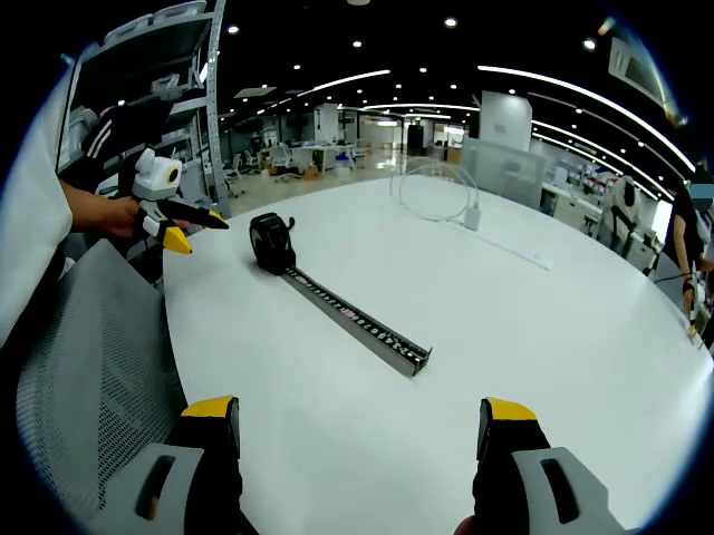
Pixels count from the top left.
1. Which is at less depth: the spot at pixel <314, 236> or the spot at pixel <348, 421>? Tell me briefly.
The spot at pixel <348, 421>.
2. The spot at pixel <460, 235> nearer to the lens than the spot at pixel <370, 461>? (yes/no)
no
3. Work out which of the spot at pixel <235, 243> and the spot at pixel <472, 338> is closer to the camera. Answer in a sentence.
It looks like the spot at pixel <472, 338> is nearer.
